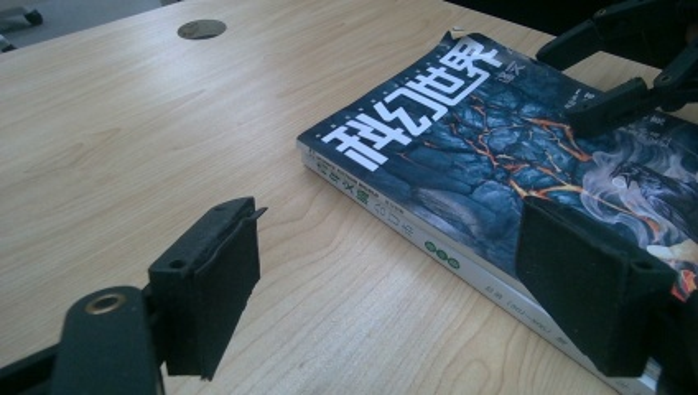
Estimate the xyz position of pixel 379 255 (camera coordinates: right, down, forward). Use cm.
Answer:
(1.6, 3.2, 19.4)

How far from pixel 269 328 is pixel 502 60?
261mm

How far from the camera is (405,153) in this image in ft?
0.701

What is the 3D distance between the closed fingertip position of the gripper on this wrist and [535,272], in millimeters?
46

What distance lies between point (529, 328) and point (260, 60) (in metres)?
0.303

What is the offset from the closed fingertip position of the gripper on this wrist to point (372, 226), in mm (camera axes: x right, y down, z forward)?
(4, 9, 94)

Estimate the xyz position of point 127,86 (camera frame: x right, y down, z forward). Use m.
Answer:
(-0.188, -0.094, 0.299)

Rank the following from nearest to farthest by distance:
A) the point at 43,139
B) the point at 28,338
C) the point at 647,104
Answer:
1. the point at 28,338
2. the point at 647,104
3. the point at 43,139

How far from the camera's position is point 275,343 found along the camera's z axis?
16.2 centimetres

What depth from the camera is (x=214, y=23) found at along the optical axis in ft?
1.258

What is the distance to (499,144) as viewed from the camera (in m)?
0.222

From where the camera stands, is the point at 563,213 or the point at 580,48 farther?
the point at 580,48

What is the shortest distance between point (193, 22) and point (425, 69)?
270mm

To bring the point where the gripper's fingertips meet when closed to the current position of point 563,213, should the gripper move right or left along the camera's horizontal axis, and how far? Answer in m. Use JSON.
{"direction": "right", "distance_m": 0.040}

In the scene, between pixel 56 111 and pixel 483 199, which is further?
pixel 56 111

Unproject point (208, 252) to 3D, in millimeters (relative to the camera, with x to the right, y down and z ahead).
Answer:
(-28, 11, 70)

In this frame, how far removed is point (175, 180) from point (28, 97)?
172mm

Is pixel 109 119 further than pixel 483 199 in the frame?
Yes

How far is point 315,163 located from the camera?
226 millimetres

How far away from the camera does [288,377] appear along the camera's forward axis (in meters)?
0.153

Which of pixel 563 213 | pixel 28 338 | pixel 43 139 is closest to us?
pixel 563 213

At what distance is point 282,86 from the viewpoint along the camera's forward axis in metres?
0.303

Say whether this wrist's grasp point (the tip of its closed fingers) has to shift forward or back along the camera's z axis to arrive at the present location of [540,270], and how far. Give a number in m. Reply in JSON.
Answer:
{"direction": "back", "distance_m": 0.027}

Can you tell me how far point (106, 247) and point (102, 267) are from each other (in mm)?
13

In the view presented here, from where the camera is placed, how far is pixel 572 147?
0.724 ft

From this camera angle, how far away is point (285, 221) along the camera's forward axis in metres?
0.208

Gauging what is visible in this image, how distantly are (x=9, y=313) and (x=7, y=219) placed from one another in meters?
0.066
